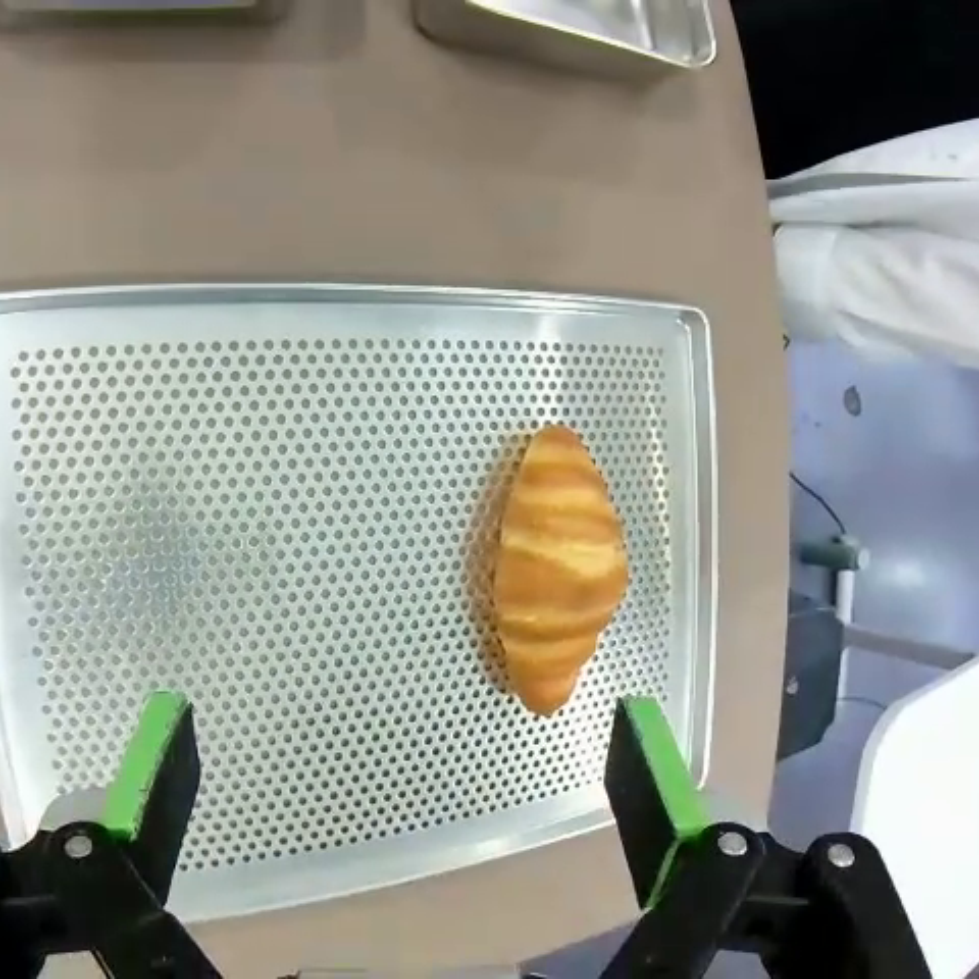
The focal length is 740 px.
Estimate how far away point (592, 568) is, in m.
0.342
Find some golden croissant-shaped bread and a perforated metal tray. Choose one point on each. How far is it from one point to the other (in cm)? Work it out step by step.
Golden croissant-shaped bread: at (559, 561), depth ≈ 34.1 cm
Perforated metal tray: at (225, 490), depth ≈ 33.3 cm
Difference across the image ≈ 15.9 cm
Depth difference = 34.1 − 33.3 = 0.8 cm
Total distance = √(difference across the image² + depth difference²) = √(15.9² + 0.8²) = 15.9 cm
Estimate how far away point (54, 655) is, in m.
0.309
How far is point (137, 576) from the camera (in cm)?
32.2
